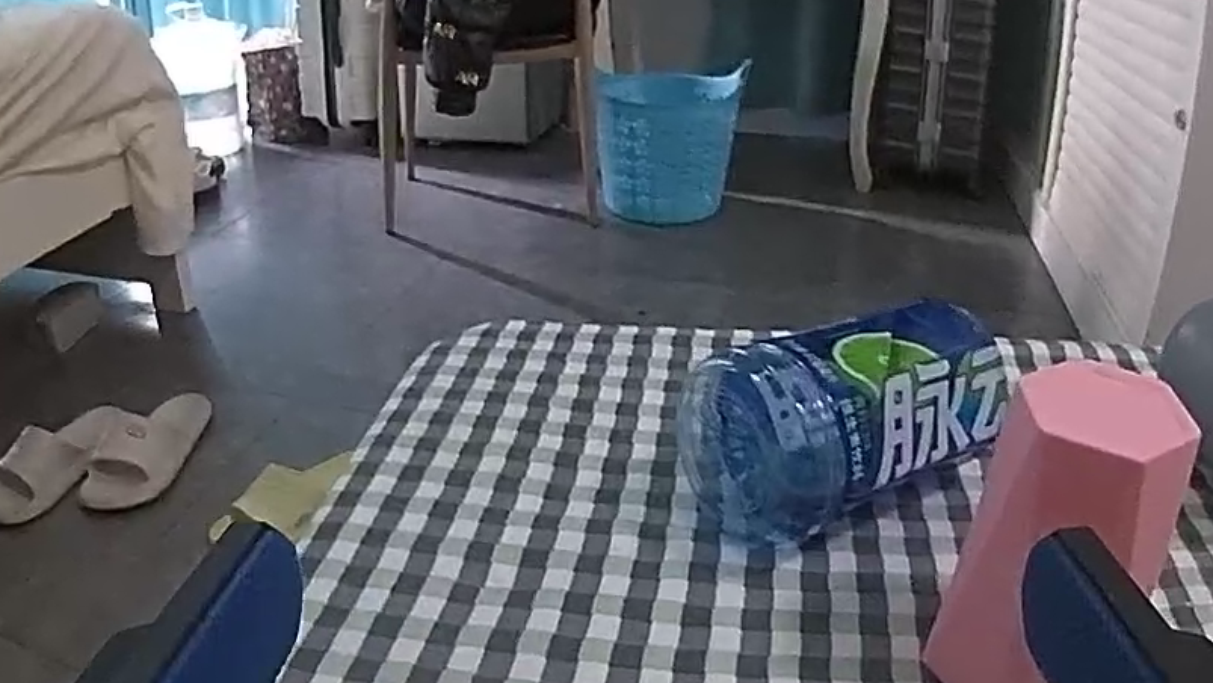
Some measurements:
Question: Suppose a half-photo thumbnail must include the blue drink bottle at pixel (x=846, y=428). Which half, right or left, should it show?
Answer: right

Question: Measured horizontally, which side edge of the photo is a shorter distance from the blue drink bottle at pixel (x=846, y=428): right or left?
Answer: right

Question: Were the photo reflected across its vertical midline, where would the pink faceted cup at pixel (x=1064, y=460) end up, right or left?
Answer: left

